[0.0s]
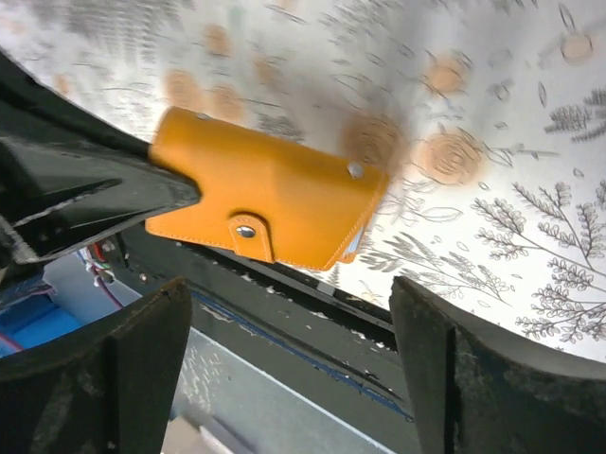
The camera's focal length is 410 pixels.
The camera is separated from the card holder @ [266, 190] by 18.8 cm.
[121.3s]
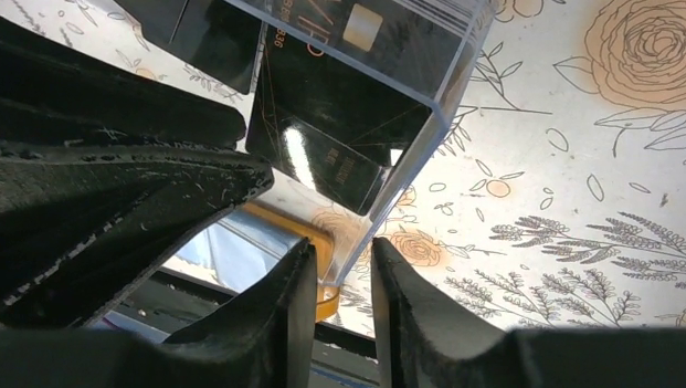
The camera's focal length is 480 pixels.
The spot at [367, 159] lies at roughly 16.0 cm from the camera.
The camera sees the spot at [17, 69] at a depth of 11.8 cm.
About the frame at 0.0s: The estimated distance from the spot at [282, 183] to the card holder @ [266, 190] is 0.9 cm.
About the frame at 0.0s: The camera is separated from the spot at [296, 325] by 34.4 cm.
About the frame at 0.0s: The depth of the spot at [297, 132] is 24.4 cm.
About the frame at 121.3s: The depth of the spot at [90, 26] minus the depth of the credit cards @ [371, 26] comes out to 11.5 cm.
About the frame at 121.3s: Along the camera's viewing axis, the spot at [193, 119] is 15.0 cm out.
